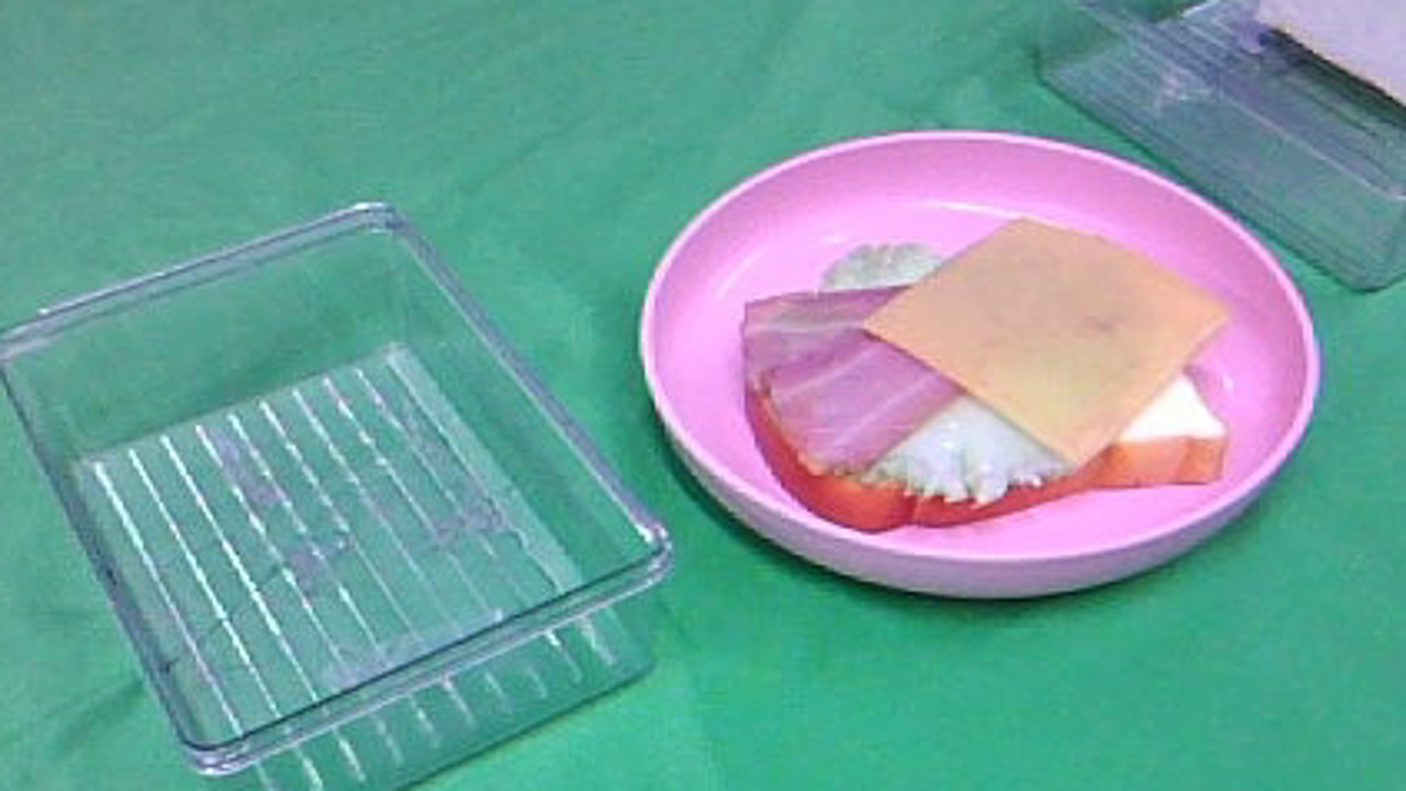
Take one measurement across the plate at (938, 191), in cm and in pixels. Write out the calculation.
True size ~ 20.8 cm
Edges: (643, 363), (1317, 363)
Apparent size = 1317 - 643 = 674 px
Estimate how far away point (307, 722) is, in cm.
39.9
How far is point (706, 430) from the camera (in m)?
0.513
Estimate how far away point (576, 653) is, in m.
0.442
